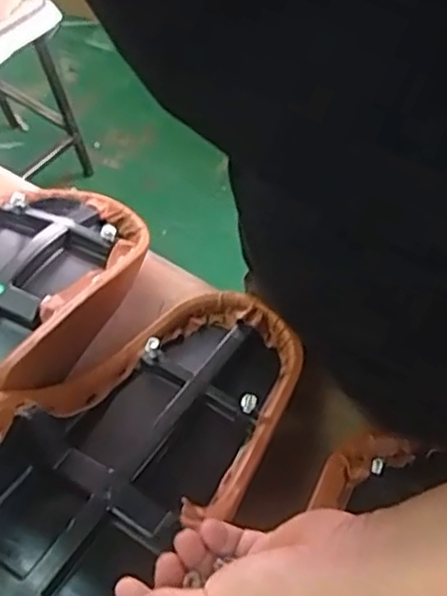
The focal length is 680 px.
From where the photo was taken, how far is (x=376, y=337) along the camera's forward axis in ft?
1.60

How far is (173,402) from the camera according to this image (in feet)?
1.76

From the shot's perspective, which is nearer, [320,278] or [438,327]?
[438,327]

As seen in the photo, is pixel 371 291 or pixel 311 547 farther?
pixel 371 291

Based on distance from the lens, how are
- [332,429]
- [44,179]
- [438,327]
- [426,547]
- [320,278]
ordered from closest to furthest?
1. [426,547]
2. [438,327]
3. [320,278]
4. [332,429]
5. [44,179]

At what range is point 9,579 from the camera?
441 mm

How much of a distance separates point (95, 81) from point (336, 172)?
181.8 cm

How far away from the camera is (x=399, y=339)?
0.48 m

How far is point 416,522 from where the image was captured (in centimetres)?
29.9

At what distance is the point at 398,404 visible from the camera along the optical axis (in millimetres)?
464

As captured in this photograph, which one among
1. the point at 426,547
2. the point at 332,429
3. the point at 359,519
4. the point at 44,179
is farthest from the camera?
the point at 44,179

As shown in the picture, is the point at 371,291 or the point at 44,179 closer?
the point at 371,291

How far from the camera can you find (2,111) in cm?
196.8

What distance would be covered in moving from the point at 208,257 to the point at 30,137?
685 millimetres

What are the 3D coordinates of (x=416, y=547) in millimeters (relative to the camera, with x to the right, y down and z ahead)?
(82, 107, 286)

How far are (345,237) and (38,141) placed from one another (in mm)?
1703

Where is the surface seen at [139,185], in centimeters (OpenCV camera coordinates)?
(-23.0, -30.4, 189.4)

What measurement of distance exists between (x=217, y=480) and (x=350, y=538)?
214 millimetres

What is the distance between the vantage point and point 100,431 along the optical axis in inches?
21.26

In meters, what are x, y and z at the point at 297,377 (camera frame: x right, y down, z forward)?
(0.061, 0.067, 0.565)

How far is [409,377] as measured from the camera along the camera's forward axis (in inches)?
18.30

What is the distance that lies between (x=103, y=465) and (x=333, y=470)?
0.563ft

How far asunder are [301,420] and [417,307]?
0.514 ft
